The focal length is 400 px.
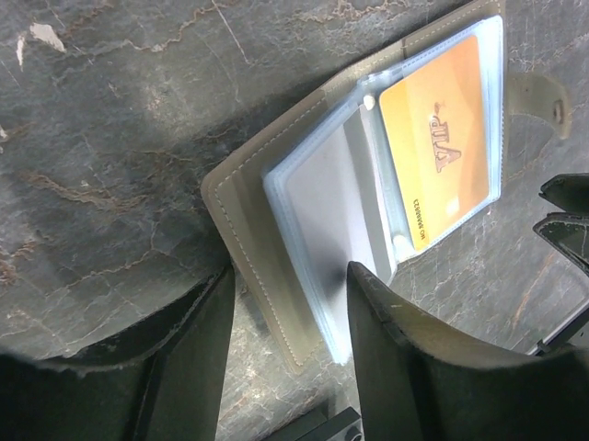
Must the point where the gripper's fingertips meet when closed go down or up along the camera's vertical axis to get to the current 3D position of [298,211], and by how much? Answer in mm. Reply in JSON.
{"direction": "up", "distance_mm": 22}

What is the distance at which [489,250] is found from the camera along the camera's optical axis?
0.261m

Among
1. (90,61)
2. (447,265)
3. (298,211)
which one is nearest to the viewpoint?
(90,61)

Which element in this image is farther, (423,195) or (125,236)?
(423,195)

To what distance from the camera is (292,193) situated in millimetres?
120

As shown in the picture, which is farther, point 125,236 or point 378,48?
point 378,48

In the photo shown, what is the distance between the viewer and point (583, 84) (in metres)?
0.250

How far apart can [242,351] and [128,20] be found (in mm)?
130

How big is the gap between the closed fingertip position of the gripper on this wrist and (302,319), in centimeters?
2.5

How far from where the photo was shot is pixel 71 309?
0.407 ft

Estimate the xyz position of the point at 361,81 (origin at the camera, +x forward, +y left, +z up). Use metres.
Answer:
(0.148, -0.025, 0.052)

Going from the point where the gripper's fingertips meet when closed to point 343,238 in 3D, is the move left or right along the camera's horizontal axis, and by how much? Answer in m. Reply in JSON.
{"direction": "right", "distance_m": 0.021}

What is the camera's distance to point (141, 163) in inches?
4.72

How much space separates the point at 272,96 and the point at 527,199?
0.692ft

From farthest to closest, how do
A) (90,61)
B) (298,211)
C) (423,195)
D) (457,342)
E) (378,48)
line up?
(423,195)
(378,48)
(298,211)
(90,61)
(457,342)

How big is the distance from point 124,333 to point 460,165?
0.163 m

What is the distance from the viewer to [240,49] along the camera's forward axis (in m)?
0.124

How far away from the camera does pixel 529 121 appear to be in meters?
0.232

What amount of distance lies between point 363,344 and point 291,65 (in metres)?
0.093

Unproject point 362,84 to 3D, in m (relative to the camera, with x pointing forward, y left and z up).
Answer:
(0.148, -0.025, 0.051)

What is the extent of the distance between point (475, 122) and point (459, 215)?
4.8cm

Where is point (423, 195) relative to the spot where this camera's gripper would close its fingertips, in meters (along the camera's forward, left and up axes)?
(0.033, -0.062, 0.031)

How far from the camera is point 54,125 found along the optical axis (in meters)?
0.104

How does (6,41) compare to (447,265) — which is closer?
(6,41)

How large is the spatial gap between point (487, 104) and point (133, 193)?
157mm

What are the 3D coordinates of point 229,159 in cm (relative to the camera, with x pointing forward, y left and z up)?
(13.4, 2.2, 2.0)

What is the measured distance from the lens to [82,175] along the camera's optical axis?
0.368 ft
